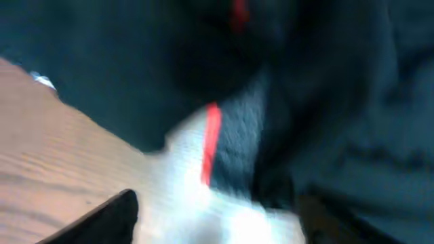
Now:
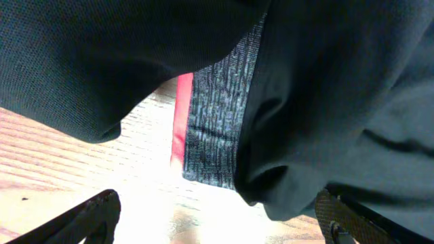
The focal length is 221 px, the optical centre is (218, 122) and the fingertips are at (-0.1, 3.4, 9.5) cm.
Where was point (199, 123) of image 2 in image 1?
[224, 146]
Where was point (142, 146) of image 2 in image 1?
[180, 165]
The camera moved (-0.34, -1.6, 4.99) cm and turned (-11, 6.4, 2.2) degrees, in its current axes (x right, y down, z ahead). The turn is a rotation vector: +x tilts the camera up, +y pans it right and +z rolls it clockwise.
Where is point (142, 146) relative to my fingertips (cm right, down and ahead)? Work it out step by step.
Same point in image 1: (180, 165)
Lens distortion: small
With the camera's turn undone = (180, 165) rotated by (11, -6.4, -2.2) degrees = (156, 124)
Shift in y = 124 − 146 = -22 px
Pixels from centre = 124 − 122 = 2 px
Depth = (focal length × move down − pixels from centre × move ahead) / shift = (221 × (-1.6) − 2 × 4.99) / (-22) = (-353.6 − 9.98) / (-22) = -363.58 / (-22) = 16.5 cm
Right of the camera = (x − centre x) × depth / focal length = (142 − 218) × 16.5 / 221 = -5.7 cm
Down from the camera = (y − centre y) × depth / focal length = (146 − 122) × 16.5 / 221 = 1.8 cm
From the fingertips = (right, down, depth) − fingertips = (-5.7, 1.8, 16.5) − (-0.1, 3.4, 9.5) = (-5.6, -1.6, 7.0) cm
Would closing now pinch that exact spot? no
